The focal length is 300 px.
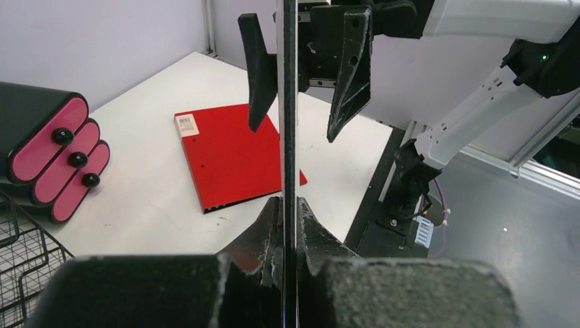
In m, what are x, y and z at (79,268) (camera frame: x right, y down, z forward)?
(-0.024, 0.011, 0.033)

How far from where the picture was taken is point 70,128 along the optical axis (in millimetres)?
517

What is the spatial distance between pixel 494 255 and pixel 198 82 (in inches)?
34.32

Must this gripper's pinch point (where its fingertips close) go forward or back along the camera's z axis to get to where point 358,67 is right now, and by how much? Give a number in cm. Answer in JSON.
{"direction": "forward", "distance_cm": 15.9}

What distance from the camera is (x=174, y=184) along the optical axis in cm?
63.3

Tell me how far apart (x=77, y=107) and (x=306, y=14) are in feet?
1.52

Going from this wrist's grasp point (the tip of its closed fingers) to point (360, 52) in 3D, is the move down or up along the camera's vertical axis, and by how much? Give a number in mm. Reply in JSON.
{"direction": "up", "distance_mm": 127}

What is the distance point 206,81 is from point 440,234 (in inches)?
29.48

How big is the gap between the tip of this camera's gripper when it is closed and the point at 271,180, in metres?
0.50

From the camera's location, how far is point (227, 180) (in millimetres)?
637

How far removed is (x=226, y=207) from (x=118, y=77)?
49.9cm

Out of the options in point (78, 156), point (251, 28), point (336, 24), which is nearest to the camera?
point (336, 24)

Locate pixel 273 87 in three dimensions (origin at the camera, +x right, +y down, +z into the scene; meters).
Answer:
(-0.025, -0.096, 0.357)

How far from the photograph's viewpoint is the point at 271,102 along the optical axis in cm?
35.7

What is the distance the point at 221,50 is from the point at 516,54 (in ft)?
2.85

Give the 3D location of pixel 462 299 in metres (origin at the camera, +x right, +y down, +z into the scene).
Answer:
(0.017, 0.014, 0.030)

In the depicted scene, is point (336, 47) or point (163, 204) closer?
point (336, 47)

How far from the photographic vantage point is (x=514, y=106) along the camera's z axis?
450 mm

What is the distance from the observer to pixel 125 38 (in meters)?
0.76

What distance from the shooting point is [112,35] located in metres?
0.73

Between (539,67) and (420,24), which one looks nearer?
(420,24)

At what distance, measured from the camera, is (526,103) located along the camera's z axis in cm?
44.2

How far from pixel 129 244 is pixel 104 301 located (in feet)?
1.94

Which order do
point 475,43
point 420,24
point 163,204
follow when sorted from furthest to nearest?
point 475,43, point 163,204, point 420,24

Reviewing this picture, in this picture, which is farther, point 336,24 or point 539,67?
point 539,67

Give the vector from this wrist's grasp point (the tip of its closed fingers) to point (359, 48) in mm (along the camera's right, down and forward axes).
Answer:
(63, -130, 130)

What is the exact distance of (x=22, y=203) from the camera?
1.570 feet
